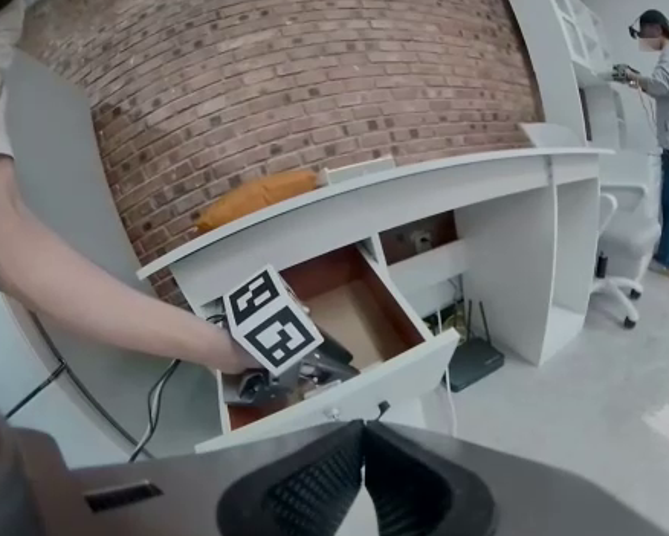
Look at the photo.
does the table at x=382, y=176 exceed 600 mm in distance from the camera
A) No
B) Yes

A)

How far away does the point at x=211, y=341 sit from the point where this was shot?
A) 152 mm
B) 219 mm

B)

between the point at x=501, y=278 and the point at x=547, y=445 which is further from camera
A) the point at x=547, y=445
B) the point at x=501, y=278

B)

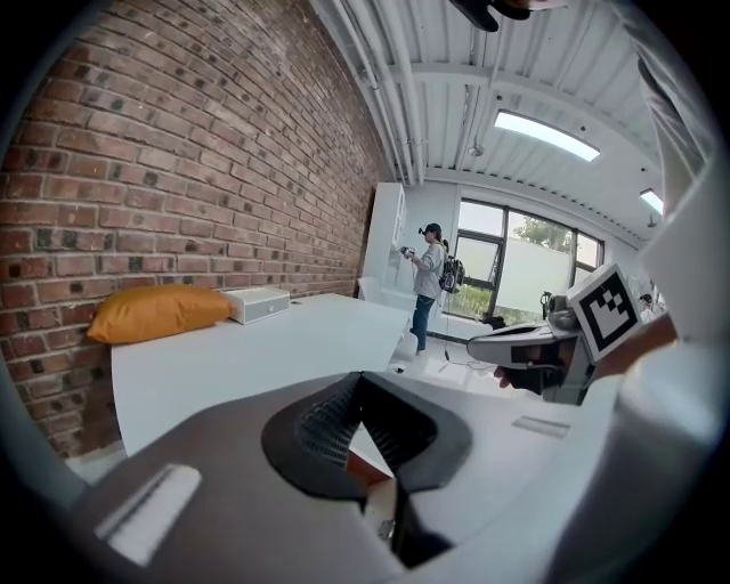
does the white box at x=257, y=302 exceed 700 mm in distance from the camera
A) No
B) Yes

A)

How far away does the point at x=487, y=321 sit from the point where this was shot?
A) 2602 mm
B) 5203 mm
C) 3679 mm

A)

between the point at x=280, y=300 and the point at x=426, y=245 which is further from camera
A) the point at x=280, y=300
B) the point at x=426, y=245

B)

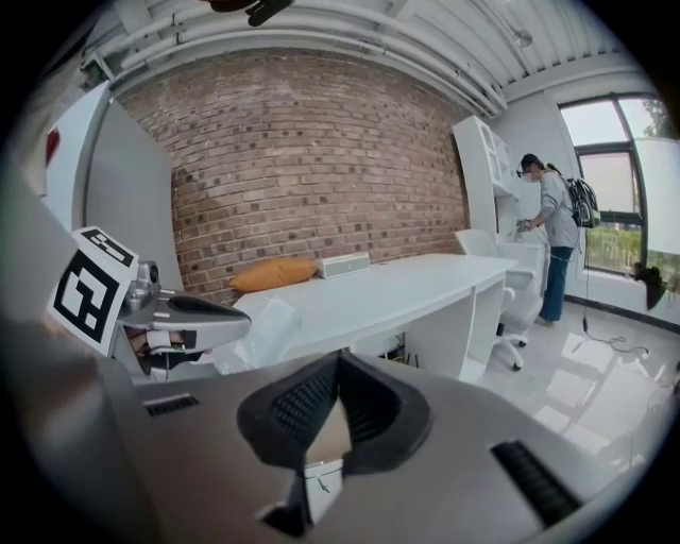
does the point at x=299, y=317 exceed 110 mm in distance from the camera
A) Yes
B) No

A)

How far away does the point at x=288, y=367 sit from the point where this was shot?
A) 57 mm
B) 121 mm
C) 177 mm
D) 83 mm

D)

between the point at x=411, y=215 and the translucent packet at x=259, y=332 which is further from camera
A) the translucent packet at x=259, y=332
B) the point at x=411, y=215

B)

